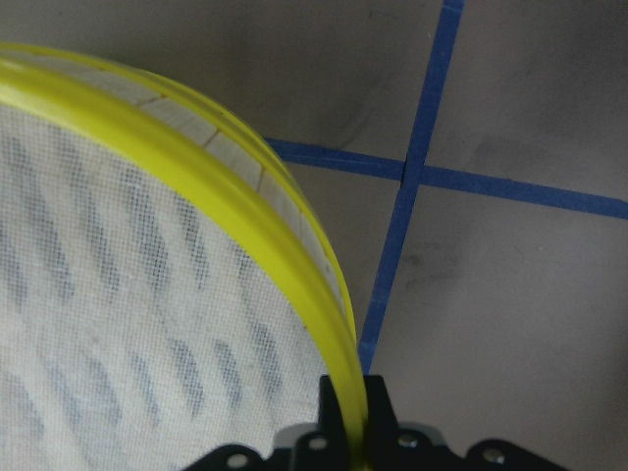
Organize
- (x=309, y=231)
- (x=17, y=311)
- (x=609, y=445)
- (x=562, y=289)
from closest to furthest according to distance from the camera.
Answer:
1. (x=309, y=231)
2. (x=17, y=311)
3. (x=562, y=289)
4. (x=609, y=445)

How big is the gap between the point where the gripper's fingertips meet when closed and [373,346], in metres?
0.108

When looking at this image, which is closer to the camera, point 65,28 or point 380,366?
point 65,28

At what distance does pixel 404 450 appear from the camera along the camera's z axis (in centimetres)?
10.9

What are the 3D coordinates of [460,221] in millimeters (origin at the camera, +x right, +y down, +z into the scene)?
(75, -6, 242)

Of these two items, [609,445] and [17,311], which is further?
[609,445]

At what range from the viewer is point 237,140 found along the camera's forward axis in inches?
5.16

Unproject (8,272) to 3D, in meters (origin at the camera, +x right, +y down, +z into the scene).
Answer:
(-0.103, 0.013, 0.149)

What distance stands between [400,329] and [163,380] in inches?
5.62

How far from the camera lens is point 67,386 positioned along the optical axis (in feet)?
0.548

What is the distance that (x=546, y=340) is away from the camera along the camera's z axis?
0.886ft

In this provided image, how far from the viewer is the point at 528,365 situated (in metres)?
0.275

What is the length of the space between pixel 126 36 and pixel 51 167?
9.9cm

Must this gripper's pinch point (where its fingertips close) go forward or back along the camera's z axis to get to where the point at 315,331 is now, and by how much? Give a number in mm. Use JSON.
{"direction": "back", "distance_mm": 44}

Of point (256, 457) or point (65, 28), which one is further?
point (65, 28)

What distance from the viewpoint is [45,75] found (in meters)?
0.099

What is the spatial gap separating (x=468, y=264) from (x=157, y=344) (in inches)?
6.61

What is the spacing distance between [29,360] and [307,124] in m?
0.152

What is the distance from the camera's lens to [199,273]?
15.0cm

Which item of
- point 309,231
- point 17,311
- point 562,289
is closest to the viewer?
point 309,231

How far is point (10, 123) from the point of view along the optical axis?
12.8 cm

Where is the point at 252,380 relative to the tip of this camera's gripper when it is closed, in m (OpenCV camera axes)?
(-0.035, -0.007, 0.002)

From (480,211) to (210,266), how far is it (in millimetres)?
154

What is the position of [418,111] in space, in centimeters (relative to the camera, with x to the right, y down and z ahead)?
(4.8, -5.9, 22.2)

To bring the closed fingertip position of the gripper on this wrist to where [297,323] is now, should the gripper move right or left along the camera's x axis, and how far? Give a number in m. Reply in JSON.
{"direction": "left", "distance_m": 0.018}

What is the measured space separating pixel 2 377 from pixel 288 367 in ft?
0.348

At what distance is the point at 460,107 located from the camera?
0.223 metres
